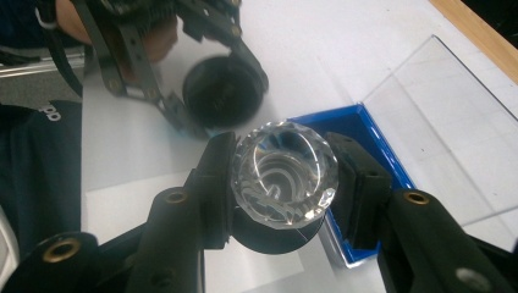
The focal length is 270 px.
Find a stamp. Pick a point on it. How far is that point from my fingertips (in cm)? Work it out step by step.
Where the fingertips would meet: at (279, 161), depth: about 11.2 cm
Stamp: at (284, 175), depth: about 8.9 cm
Ahead = object depth - fingertip depth = 8.9 - 11.2 = -2.3 cm
Right of the fingertips: about 0.0 cm
Down from the fingertips: about 0.3 cm
Distance = sqrt(ahead^2 + right^2 + down^2) = sqrt((-2.3)^2 + 0.0^2 + 0.3^2) = 2.3 cm
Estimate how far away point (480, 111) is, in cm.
19.1
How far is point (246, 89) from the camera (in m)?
0.176
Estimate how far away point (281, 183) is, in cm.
8.8
